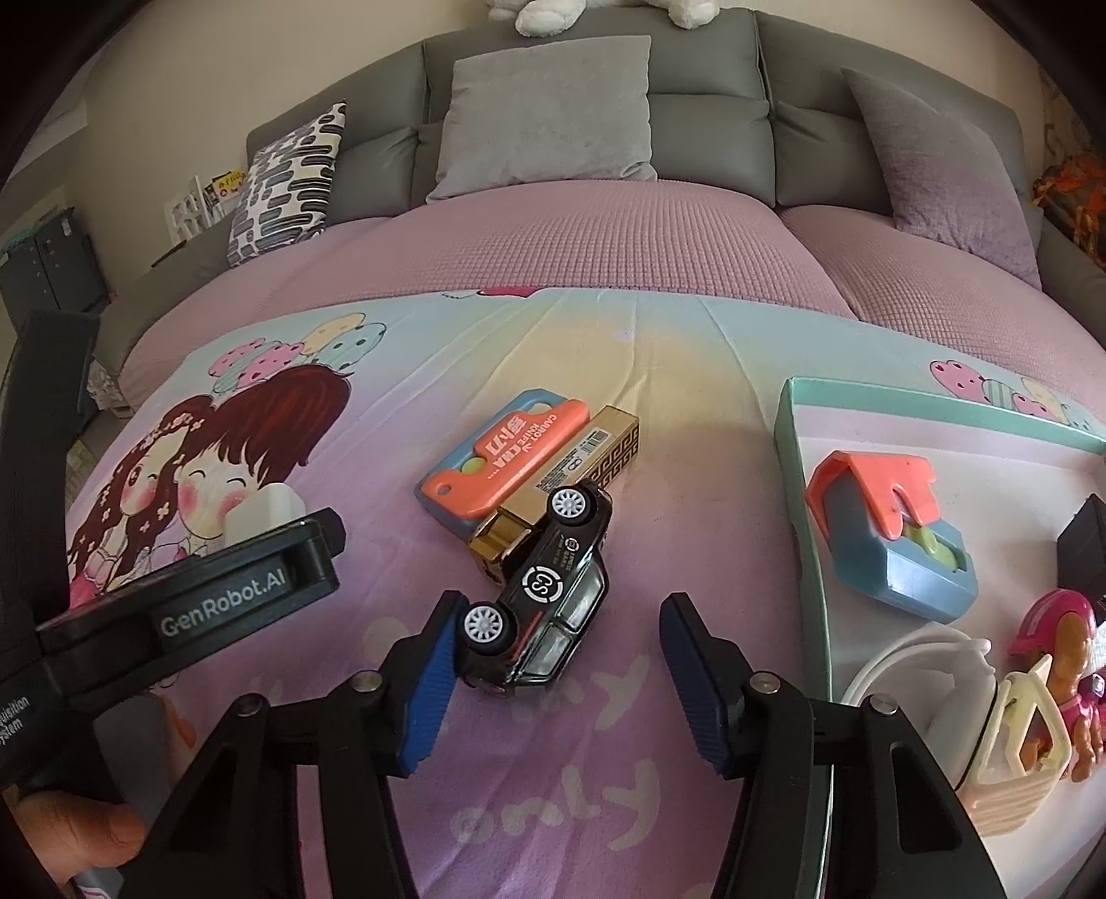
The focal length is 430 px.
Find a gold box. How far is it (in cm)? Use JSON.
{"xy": [605, 445], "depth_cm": 15.5}
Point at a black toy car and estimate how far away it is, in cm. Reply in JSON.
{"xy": [516, 641], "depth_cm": 10.4}
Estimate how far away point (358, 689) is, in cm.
7.2
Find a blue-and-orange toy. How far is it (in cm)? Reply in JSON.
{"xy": [873, 503], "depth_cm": 9.0}
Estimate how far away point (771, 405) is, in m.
0.180
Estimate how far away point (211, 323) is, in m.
0.531
